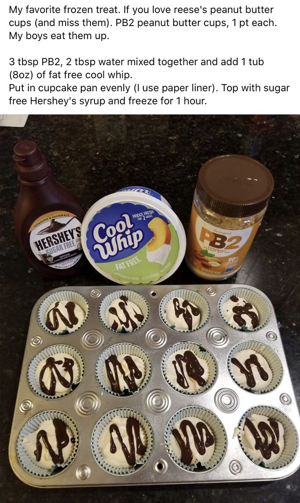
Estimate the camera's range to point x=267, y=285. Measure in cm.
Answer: 62.1 cm
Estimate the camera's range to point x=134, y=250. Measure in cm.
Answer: 56.9 cm
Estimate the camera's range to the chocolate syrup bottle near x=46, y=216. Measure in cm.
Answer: 53.6 cm
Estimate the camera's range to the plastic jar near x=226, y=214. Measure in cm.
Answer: 50.6 cm
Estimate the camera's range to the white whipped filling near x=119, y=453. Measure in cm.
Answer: 48.7 cm
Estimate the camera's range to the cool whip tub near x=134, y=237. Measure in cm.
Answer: 56.0 cm
